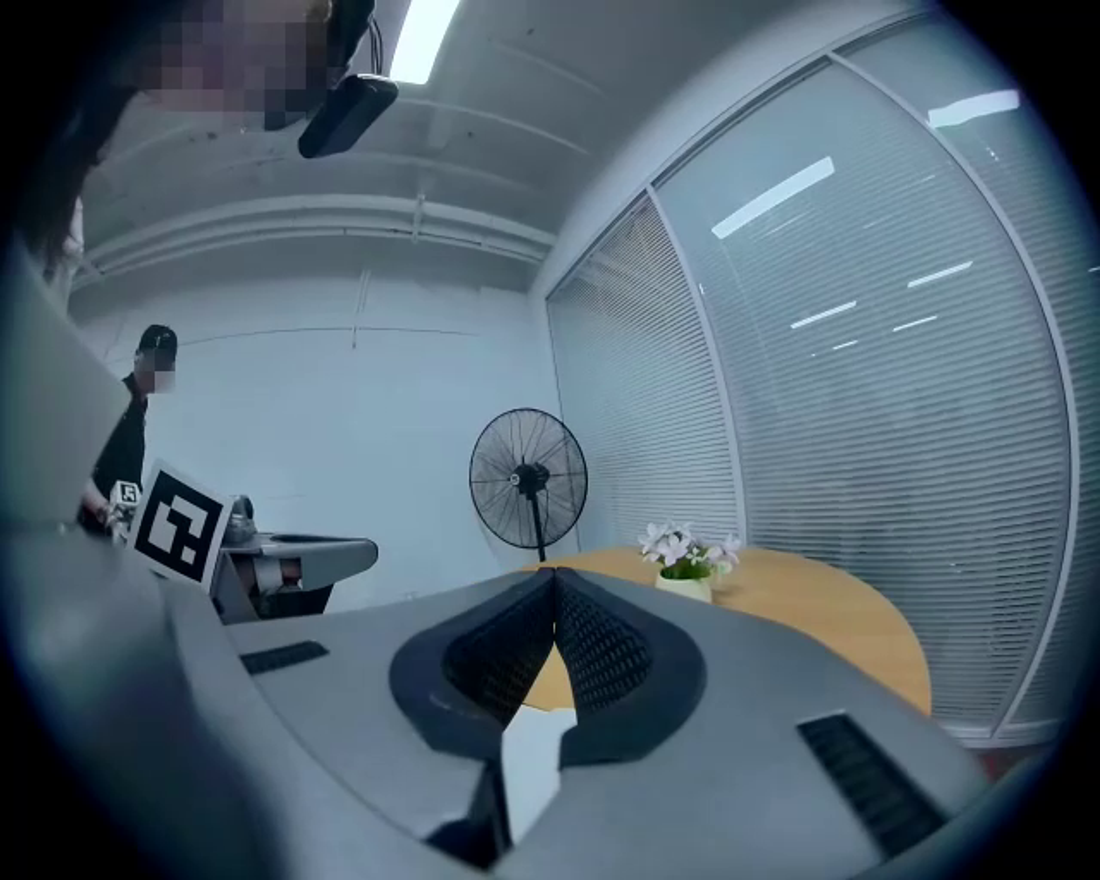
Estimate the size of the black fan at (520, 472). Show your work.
Actual size ~ 71.1 cm
Endpoints: (480, 437), (576, 520)
Size in pixels = sqrt((576 - 480)**2 + (520 - 437)**2) = 127 px
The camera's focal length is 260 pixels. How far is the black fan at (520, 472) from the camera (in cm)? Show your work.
Distance from the camera = focal length * actual size / size in pixels = 260 * 71.1 / 127 = 145.6 cm
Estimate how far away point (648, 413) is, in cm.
115.2
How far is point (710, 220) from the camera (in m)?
0.761
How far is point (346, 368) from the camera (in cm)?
138.7
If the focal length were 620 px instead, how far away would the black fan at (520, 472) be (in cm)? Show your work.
Distance from the camera = focal length * actual size / size in pixels = 620 * 71.1 / 127 = 347.1 cm
